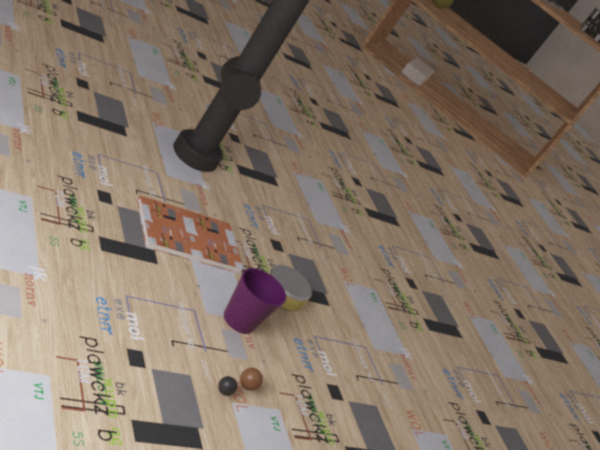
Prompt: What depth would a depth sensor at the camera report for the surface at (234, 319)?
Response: Relative to the camera, the surface at (234, 319) sits at a depth of 1.31 m.

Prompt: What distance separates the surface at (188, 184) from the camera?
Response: The camera depth at the surface at (188, 184) is 1.58 m.

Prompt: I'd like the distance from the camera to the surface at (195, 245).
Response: The surface at (195, 245) sits 1.42 m from the camera.

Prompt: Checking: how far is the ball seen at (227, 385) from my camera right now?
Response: The z-distance from the camera to the ball seen at (227, 385) is 1.18 m.

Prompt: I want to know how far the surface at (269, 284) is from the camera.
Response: Looking through the camera, the surface at (269, 284) is about 1.35 m away.

